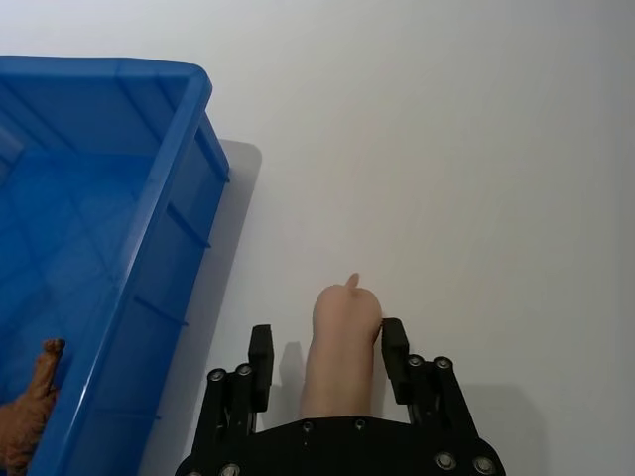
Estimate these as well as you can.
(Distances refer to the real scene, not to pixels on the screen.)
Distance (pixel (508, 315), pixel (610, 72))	19 cm
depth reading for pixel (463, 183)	24 cm
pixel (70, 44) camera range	34 cm
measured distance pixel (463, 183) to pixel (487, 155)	3 cm
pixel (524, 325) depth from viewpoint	20 cm
